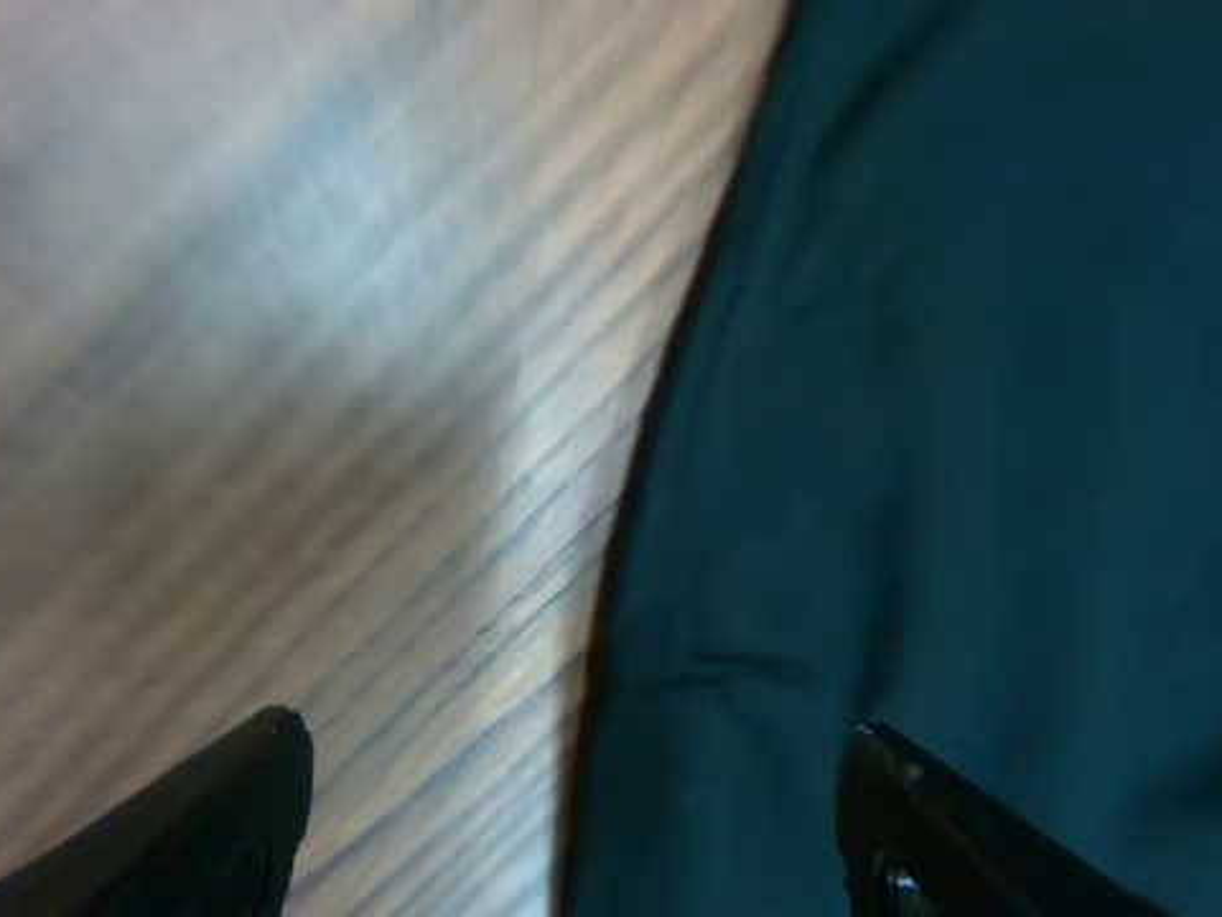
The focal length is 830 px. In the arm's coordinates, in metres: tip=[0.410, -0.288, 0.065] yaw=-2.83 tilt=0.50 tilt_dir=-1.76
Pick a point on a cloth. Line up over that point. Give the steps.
Cloth: pixel (1004, 533)
Where the gripper would land: (488, 626)
Offset right in the picture ≈ 0.119 m
Offset up in the picture ≈ 0.015 m
Picture right, in the arm's axes = (cos(yaw), sin(yaw)) = (cos(-2.83), sin(-2.83)) = (-0.952, -0.307)
Picture up, in the arm's axes = (-sin(yaw), cos(yaw)) = (0.307, -0.952)
Move = offset right × picture right + offset up × picture up = 0.119 × (-0.952, -0.307) + 0.015 × (0.307, -0.952) = (-0.109, -0.051) m
Target = tip + move = (0.410, -0.288) + (-0.109, -0.051) = (0.301, -0.339) m
Distance to move = √((-0.109)² + (-0.051)²) = 0.120 m
Lined up to begin with (within 0.02 m)? 0.120 ≥ 0.02, so no
